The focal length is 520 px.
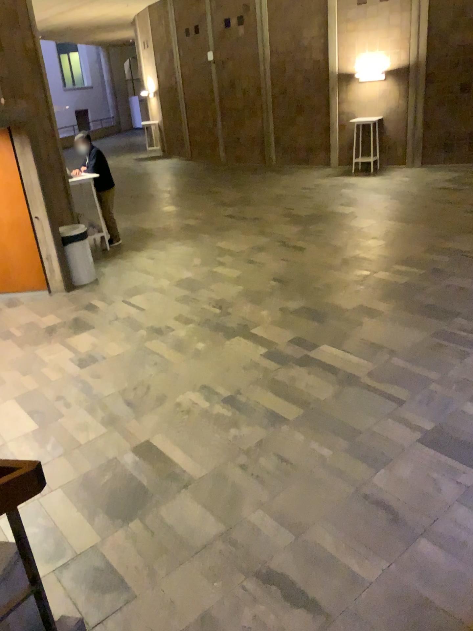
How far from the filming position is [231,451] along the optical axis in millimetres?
3541

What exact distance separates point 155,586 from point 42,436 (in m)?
1.67

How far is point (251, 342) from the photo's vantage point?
16.2 feet

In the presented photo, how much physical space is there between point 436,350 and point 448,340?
22cm

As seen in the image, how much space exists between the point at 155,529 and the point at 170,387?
1.52 meters

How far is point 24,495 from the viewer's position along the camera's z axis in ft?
6.56

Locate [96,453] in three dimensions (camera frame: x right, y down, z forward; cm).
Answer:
(-96, 100, 363)

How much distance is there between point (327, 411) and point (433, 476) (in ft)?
2.95

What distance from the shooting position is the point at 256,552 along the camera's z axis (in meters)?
2.77

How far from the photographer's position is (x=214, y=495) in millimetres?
3170

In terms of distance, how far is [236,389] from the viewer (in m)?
4.23

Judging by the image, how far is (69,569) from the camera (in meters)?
2.75

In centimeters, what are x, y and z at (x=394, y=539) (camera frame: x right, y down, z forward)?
(84, 122, 276)

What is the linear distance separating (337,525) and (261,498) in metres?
0.48

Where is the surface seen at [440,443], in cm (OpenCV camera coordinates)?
(133, 87, 340)

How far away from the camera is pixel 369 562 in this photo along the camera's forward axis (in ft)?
8.70

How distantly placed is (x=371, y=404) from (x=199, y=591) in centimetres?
188

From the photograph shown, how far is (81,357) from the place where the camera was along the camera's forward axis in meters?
4.92
